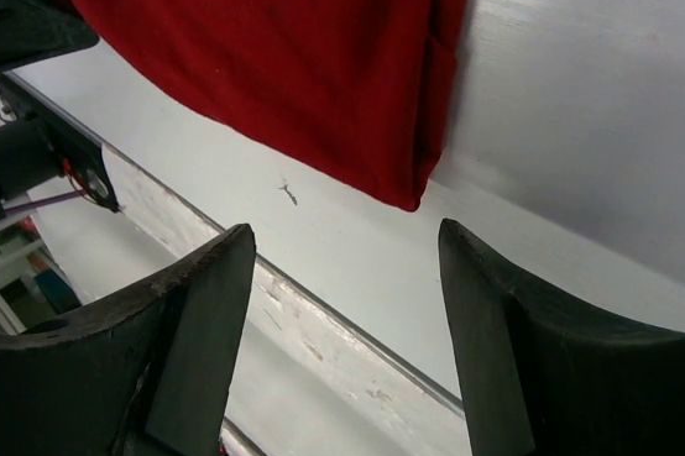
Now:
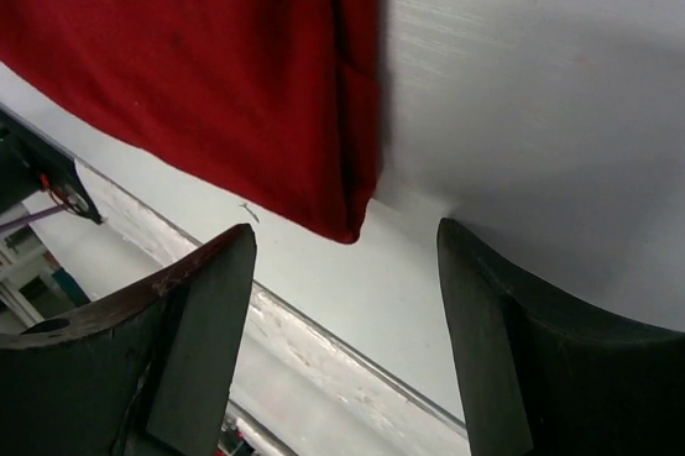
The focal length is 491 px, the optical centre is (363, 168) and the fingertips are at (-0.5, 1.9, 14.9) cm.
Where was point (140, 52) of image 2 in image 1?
[234, 20]
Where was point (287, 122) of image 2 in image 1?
[370, 91]
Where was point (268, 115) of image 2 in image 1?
[350, 84]
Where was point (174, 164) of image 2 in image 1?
[244, 132]
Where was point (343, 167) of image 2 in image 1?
[412, 138]
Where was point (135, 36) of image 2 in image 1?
[233, 4]
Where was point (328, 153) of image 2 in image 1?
[405, 121]
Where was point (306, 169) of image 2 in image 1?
[379, 136]
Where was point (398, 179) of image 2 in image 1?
[457, 158]
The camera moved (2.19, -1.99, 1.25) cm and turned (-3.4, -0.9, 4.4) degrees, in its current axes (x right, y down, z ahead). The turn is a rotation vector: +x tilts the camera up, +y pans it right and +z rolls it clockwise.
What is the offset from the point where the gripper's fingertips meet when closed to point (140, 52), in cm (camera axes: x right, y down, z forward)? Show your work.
In image 1: (234, 20)
Lens distortion: small
Corrected for the turn = (234, 20) rotated by (3.4, 0.9, -4.4) degrees = (228, -1)
Shift in x = 228 − 140 = 88 px
Pixels from centre = 228 − 363 = -135 px
Depth = (focal length × move right − pixels from centre × move ahead) ÷ shift = (491 × 2.19 − (-135) × 1.25) ÷ 88 = (1075.29 − (-168.75)) ÷ 88 = 1244.04 ÷ 88 = 14.1 cm
Right of the camera = (x − centre x) × depth ÷ focal length = (140 − 363) × 14.1 ÷ 491 = -6.4 cm
Down from the camera = (y − centre y) × depth ÷ focal length = (52 − 168) × 14.1 ÷ 491 = -3.3 cm
From the fingertips = (right, down, depth) − fingertips = (-6.4, -3.3, 14.1) − (-0.5, 1.9, 14.9) = (-5.9, -5.2, -0.8) cm
Would the fingertips close on that exact spot? no
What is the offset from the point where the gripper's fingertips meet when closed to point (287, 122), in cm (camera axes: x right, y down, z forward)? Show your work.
In image 1: (370, 91)
Lens distortion: small
Corrected for the turn = (370, 91) rotated by (3.4, 0.9, -4.4) degrees = (371, 60)
Shift in x = 371 − 287 = 84 px
Pixels from centre = 371 − 363 = 8 px
Depth = (focal length × move right − pixels from centre × move ahead) ÷ shift = (491 × 2.19 − 8 × 1.25) ÷ 84 = (1075.29 − 10) ÷ 84 = 1065.29 ÷ 84 = 12.7 cm
Right of the camera = (x − centre x) × depth ÷ focal length = (287 − 363) × 12.7 ÷ 491 = -2.0 cm
Down from the camera = (y − centre y) × depth ÷ focal length = (122 − 168) × 12.7 ÷ 491 = -1.2 cm
From the fingertips = (right, down, depth) − fingertips = (-2.0, -1.2, 12.7) − (-0.5, 1.9, 14.9) = (-1.5, -3.1, -2.2) cm
Would the fingertips close on that exact spot? no
